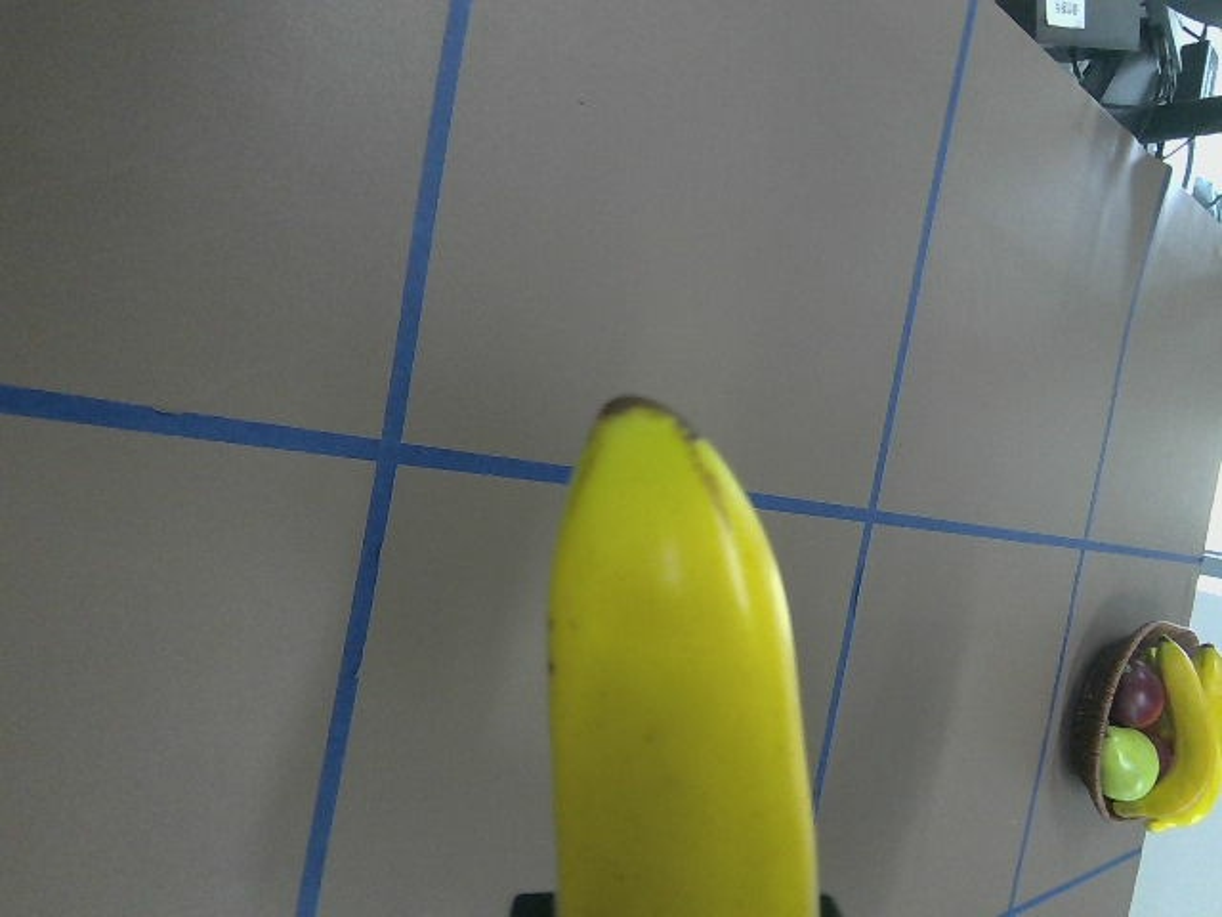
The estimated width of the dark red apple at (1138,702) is 2.1 inches.
